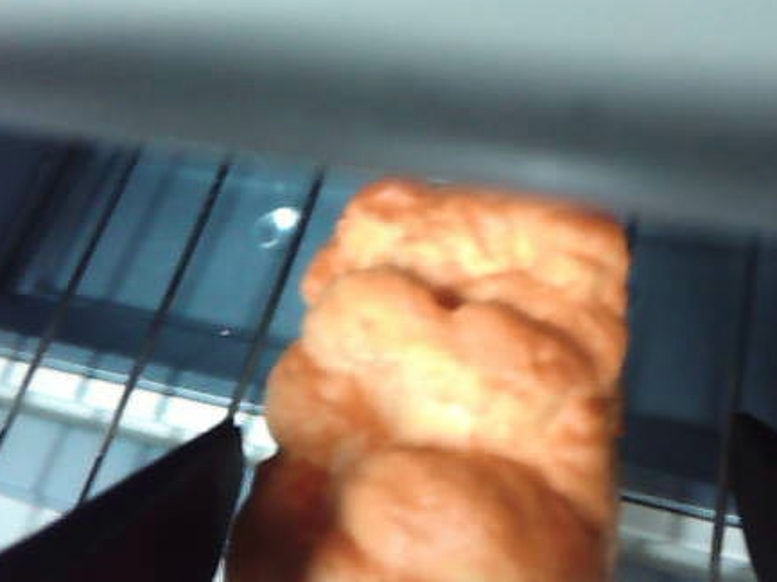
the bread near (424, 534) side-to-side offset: left by 0.008 m
